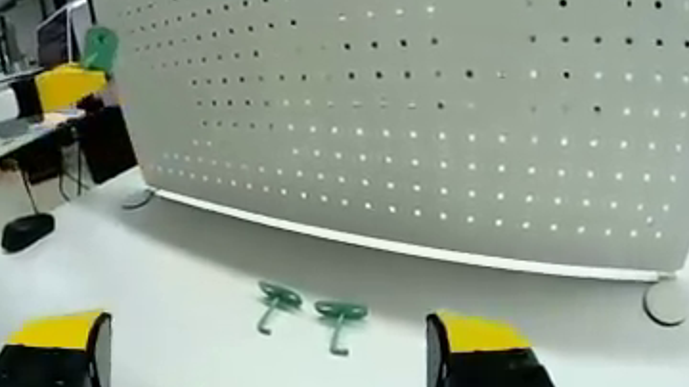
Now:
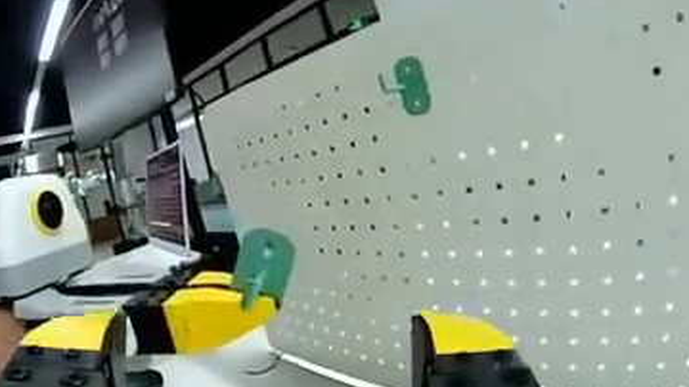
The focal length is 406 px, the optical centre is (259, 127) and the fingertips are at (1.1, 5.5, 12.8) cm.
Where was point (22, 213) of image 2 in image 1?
out of view
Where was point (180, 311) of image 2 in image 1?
[46, 80]
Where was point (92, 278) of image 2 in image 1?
out of view
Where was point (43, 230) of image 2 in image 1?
out of view
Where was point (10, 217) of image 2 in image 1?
out of view
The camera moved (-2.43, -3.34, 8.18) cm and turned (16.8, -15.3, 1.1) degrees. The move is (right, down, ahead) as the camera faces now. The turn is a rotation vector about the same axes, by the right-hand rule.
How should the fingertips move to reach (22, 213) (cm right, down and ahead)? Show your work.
Same point in image 1: out of view, so can't triangulate
Depth by eye: about 18.9 cm
Right of the camera: about -12.9 cm
Down from the camera: about 4.6 cm
Offset = (right, down, depth) - fingertips = (-12.9, 4.6, 18.9) - (1.1, 5.5, 12.8) = (-14.0, -0.9, 6.1) cm
Between the fingers? no
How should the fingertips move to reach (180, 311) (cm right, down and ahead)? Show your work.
Same point in image 1: (46, 80)
Lens distortion: too large to triangulate
Depth by eye: about 16.1 cm
Right of the camera: about -3.4 cm
Down from the camera: about 8.0 cm
Offset = (right, down, depth) - fingertips = (-3.4, 8.0, 16.1) - (1.1, 5.5, 12.8) = (-4.5, 2.5, 3.3) cm
Between the fingers? no
